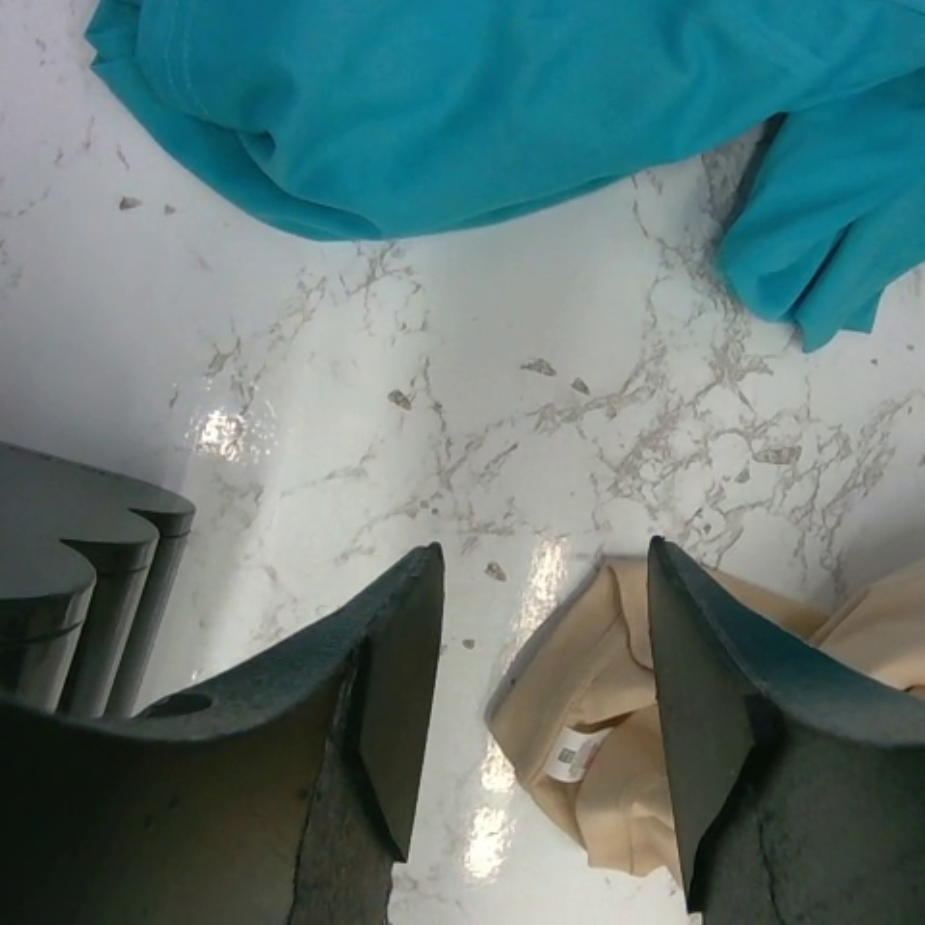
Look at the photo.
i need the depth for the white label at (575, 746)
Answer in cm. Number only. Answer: 31.5
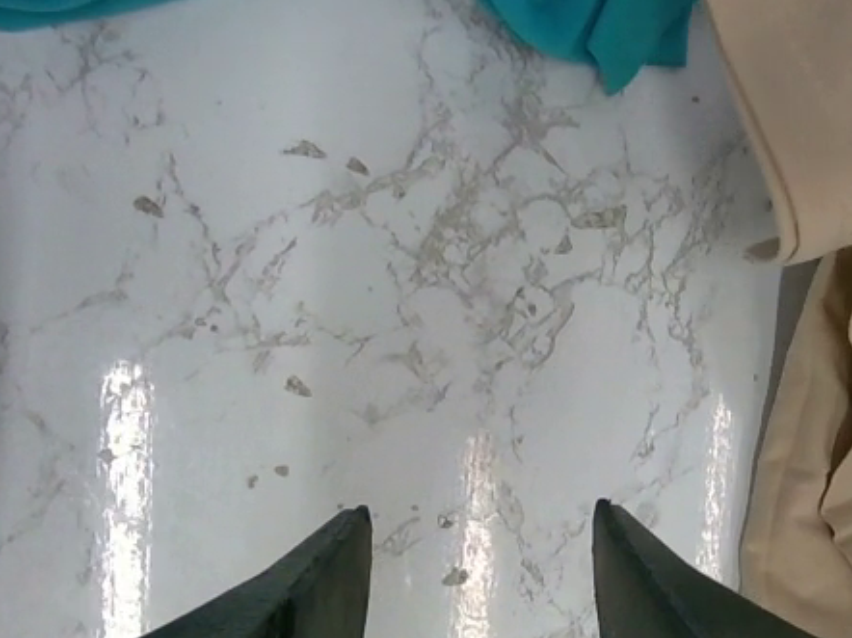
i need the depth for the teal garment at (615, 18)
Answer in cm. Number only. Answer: 29.5
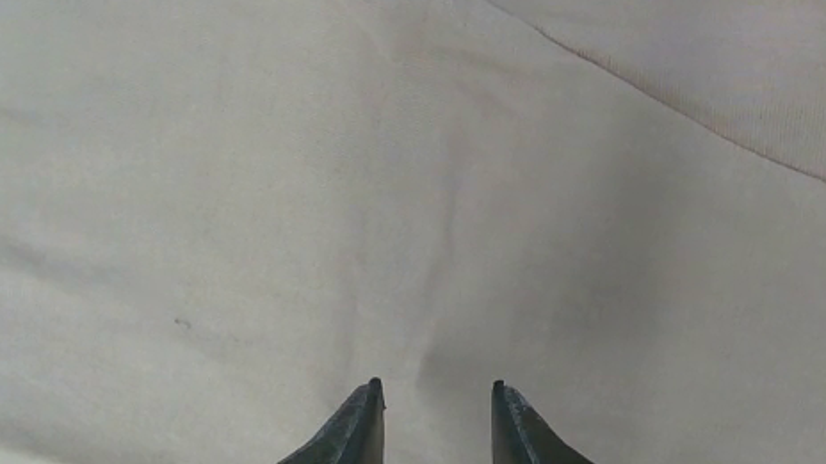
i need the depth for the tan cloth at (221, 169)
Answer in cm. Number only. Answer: 17.4
